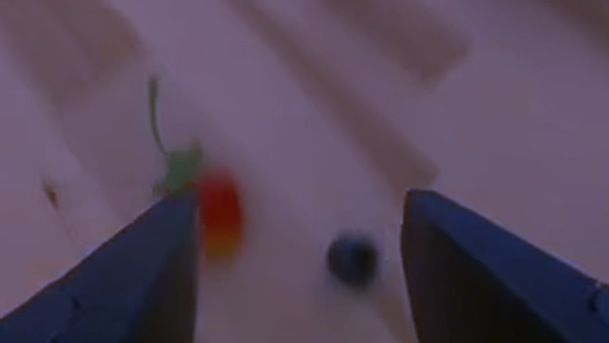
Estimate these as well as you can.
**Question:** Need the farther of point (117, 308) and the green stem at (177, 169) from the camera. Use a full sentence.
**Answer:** In terms of distance to the camera, between point (117, 308) and the green stem at (177, 169) the larger belongs to the green stem at (177, 169).

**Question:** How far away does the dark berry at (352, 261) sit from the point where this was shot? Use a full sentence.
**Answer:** The dark berry at (352, 261) appears at a camera distance of 21.9 cm.

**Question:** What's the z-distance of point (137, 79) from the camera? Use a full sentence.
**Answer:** The distance between the lens and point (137, 79) is 25.2 cm.

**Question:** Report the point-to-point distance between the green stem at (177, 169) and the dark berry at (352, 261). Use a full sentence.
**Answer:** As the crow flies, the green stem at (177, 169) to the dark berry at (352, 261) is 6.5 cm.

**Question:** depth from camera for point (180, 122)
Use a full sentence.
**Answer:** The z-distance from the camera to point (180, 122) is 24.6 cm.

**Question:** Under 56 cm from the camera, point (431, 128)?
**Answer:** yes

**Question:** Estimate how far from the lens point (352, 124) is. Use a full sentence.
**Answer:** The depth of point (352, 124) is 24.4 cm.

